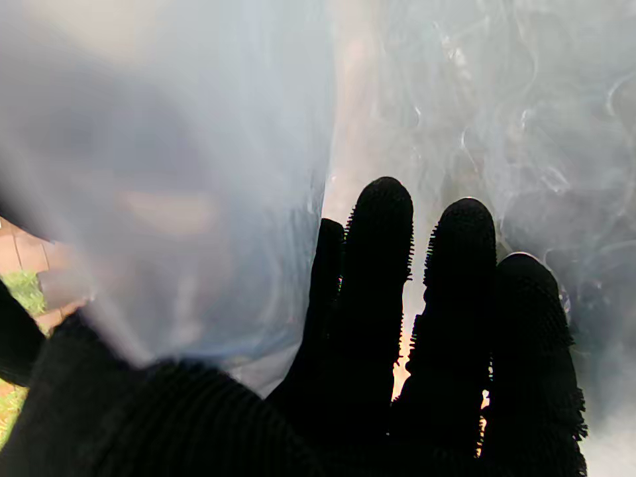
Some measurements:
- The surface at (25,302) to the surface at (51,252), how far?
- That's roughly 7.3 centimetres.
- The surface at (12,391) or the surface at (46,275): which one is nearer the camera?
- It's the surface at (12,391).
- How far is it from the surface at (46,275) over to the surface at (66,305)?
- Estimated: 5.1 centimetres.
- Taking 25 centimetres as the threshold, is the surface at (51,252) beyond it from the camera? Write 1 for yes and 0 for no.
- 1
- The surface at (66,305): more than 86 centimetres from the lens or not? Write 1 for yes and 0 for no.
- 0
